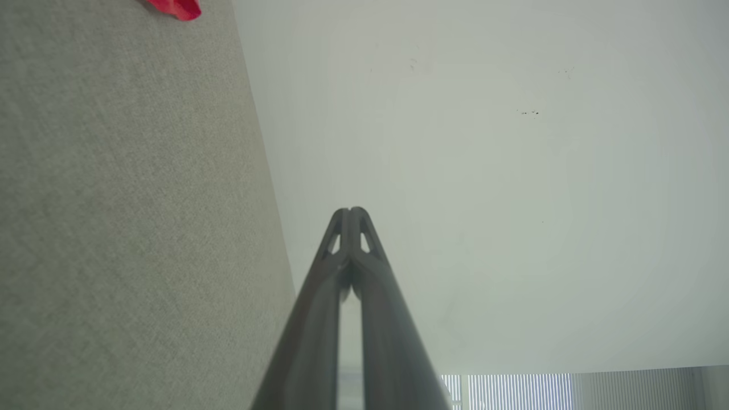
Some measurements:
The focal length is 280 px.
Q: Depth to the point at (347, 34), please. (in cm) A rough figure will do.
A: Estimated at 50 cm.
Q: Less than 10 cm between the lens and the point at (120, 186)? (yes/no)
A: no
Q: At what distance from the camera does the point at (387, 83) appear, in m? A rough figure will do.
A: The depth is 0.54 m.
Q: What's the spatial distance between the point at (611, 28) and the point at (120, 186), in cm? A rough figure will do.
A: I'd say 74 cm.
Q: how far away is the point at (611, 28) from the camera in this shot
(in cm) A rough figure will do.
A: I'd estimate 48 cm.
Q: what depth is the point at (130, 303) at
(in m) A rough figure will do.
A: 0.16 m from the camera.
